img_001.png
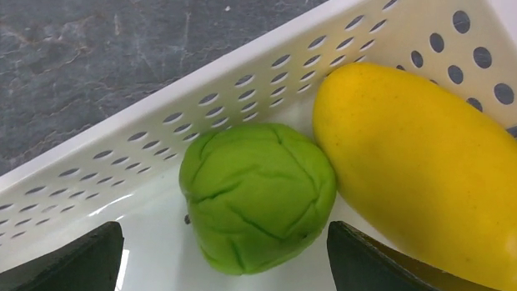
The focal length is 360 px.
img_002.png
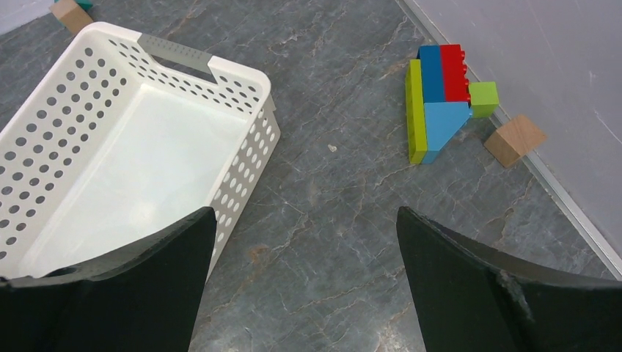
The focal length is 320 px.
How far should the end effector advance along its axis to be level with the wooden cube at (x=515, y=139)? 0.11 meters
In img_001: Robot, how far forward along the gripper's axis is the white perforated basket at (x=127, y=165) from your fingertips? 0.03 meters
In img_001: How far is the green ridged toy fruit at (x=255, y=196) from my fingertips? 0.02 meters
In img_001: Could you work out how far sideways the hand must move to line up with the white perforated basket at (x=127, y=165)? left by 0.04 meters
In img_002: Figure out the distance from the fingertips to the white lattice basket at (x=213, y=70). 0.18 meters
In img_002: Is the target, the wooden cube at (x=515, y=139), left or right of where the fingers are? right
